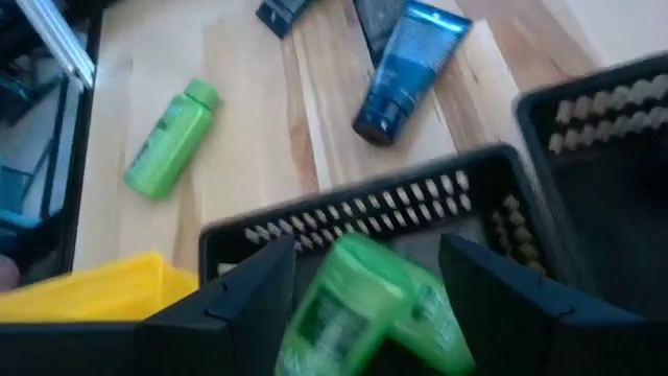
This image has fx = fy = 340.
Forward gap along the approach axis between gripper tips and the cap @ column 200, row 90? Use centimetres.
About 17.3 cm.

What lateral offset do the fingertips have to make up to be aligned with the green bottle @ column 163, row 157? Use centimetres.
Left by 14.2 cm.

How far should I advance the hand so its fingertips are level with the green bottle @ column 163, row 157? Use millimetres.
About 144 mm.

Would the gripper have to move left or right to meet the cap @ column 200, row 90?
Left.

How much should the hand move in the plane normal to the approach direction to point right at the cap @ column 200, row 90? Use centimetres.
Left by 11.8 cm and up by 3.5 cm.

